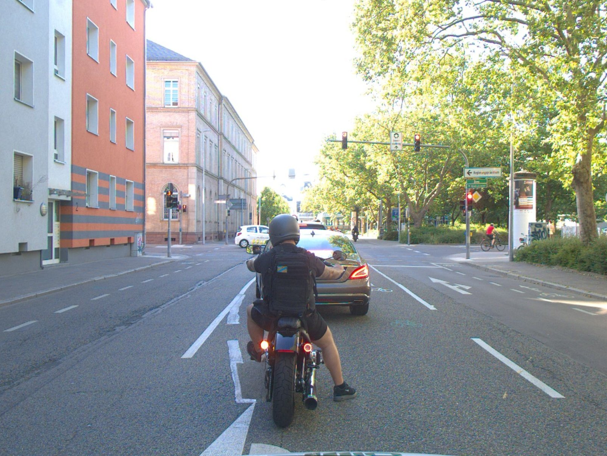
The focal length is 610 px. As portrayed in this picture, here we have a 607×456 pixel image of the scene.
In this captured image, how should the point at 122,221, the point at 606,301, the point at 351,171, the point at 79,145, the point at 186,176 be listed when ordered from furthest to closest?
1. the point at 351,171
2. the point at 186,176
3. the point at 122,221
4. the point at 79,145
5. the point at 606,301

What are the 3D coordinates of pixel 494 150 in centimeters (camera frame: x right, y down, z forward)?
(1597, -613, 5059)

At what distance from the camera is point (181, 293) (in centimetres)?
1457

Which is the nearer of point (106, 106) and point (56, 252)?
point (56, 252)

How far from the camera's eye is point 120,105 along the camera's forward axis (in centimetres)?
2740

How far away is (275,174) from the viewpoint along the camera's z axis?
52.2 metres

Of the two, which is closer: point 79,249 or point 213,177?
point 79,249

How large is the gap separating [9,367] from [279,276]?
12.9ft

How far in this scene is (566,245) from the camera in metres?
21.1

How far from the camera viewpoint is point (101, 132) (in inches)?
985

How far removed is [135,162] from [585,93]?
20040 mm

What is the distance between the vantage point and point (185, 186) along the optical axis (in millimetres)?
48434

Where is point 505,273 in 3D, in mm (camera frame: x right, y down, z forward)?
(7120, 1512, 21422)

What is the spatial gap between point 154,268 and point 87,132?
5525 mm

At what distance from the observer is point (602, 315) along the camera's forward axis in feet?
36.2

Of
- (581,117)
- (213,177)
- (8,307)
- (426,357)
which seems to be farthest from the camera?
(213,177)

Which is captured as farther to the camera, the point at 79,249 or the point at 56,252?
the point at 79,249

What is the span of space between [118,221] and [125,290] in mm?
12652

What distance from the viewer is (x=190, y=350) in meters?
7.64

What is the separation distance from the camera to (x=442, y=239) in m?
52.8

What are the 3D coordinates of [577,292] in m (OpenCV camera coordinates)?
(6.99, 1.56, 15.45)

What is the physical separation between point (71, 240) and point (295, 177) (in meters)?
31.1

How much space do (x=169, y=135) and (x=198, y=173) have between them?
3.66m
